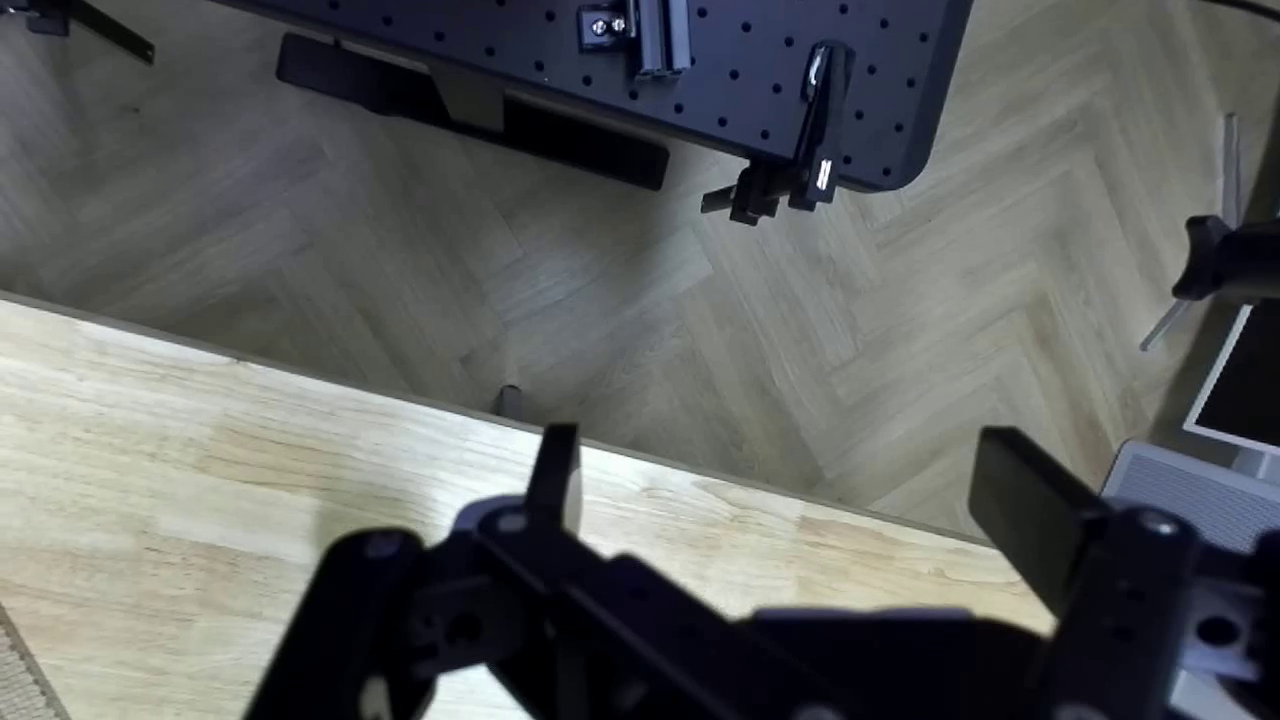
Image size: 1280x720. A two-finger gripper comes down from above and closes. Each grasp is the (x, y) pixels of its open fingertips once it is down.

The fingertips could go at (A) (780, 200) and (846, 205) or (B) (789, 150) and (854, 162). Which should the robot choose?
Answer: B

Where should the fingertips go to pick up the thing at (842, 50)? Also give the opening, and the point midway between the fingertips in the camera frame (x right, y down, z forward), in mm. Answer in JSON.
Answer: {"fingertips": [[792, 125], [845, 131]], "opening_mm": 43, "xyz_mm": [132, -178, 553]}

